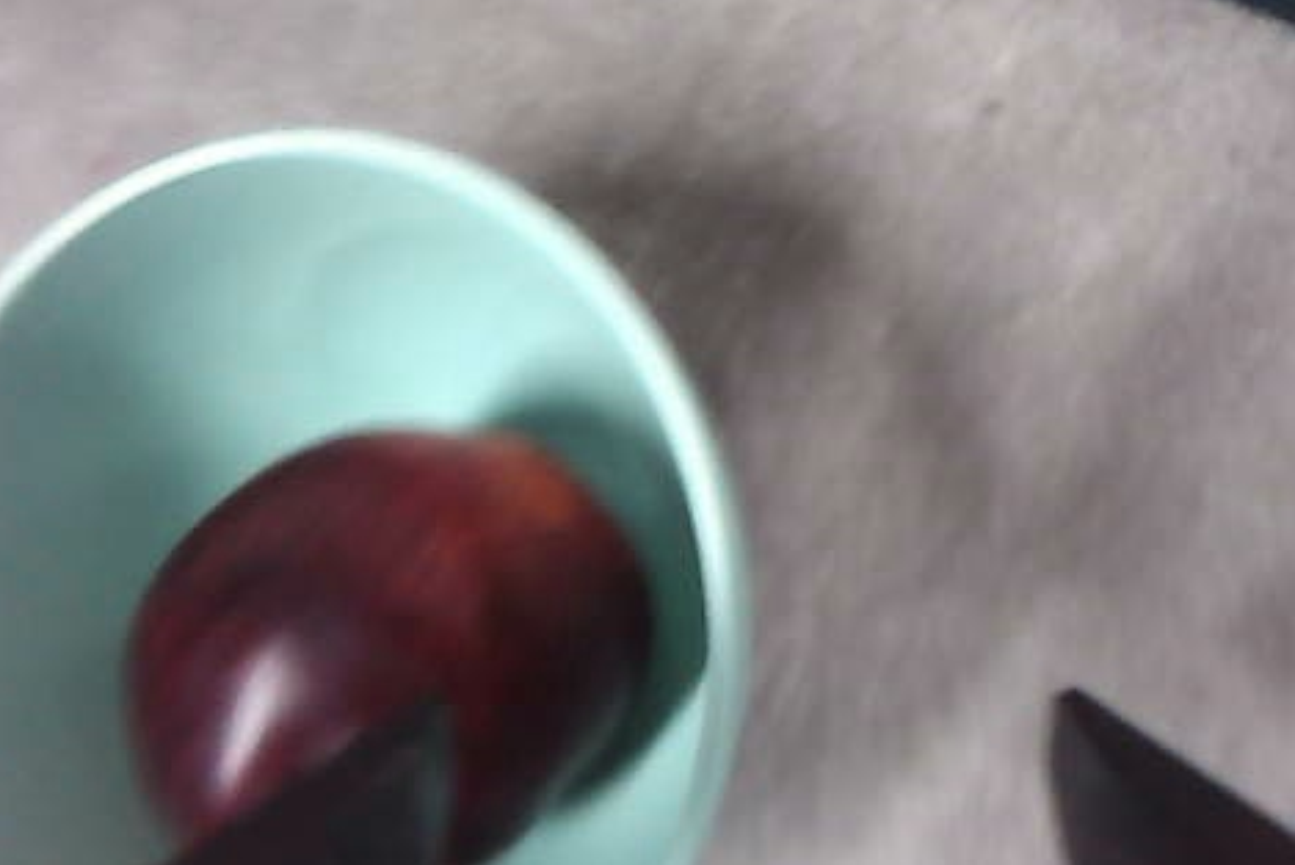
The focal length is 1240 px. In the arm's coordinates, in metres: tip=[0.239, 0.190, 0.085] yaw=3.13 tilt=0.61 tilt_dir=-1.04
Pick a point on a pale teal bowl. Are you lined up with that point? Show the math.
Pale teal bowl: at (266, 294)
Where the gripper would land if lowered vertically: (890, 699)
Error right in the image ~ -0.089 m
Error up in the image ~ 0.058 m
Image right, in the arm's axes = (cos(yaw), sin(yaw)) = (cos(3.13), sin(3.13)) = (-1.000, 0.012)
Image up, in the arm's axes = (-sin(yaw), cos(yaw)) = (-0.012, -1.000)
Move = error right * image right + error up * image up = -0.089 * (-1.000, 0.012) + 0.058 * (-0.012, -1.000) = (0.088, -0.059) m
New position = tip + move = (0.239, 0.190) + (0.088, -0.059) = (0.327, 0.131) m
Length of the move = sqrt(0.088**2 + (-0.059)**2) = 0.106 m
Lined up (within 0.02 m)? 0.106 >= 0.02, so no
